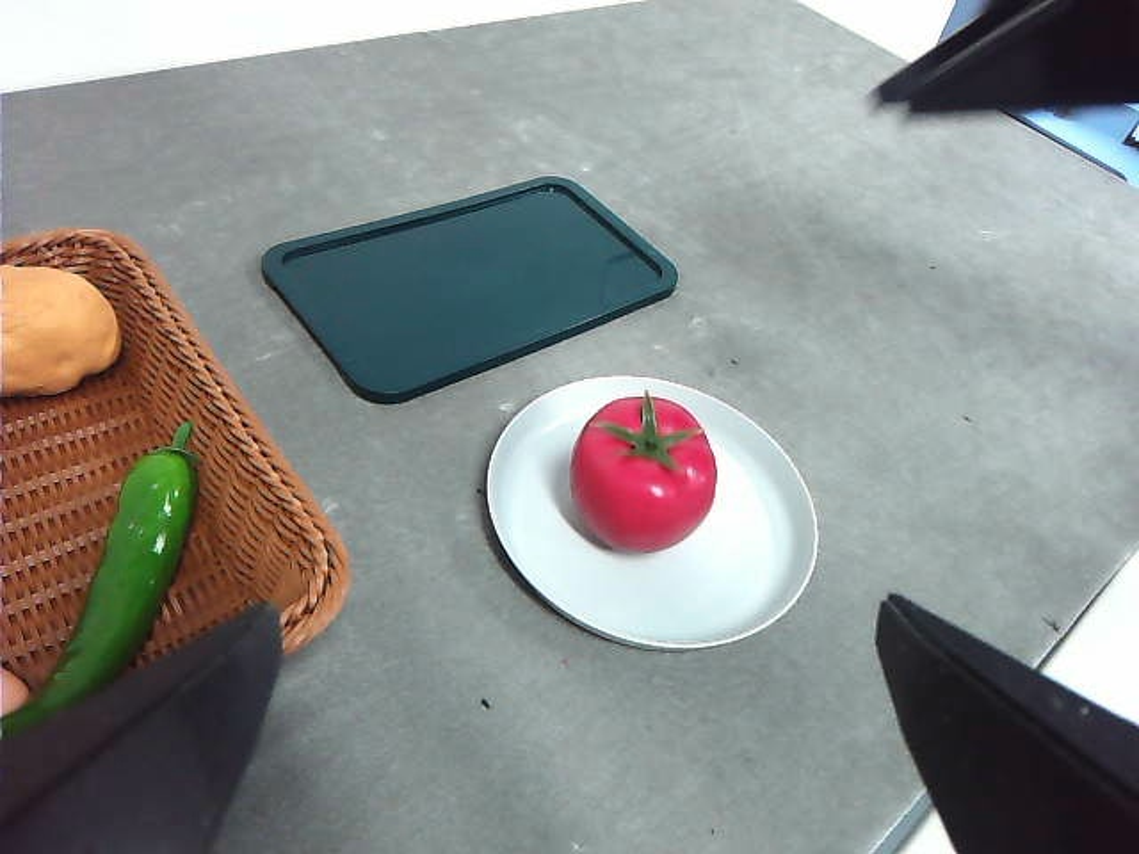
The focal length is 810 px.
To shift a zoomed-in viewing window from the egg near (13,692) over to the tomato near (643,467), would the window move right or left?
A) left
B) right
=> B
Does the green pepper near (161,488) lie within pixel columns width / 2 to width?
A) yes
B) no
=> B
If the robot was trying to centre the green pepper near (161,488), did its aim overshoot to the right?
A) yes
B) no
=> A
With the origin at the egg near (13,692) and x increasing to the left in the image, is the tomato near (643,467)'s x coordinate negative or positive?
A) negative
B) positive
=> A
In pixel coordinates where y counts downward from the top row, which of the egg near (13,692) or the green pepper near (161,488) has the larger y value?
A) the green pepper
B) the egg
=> B
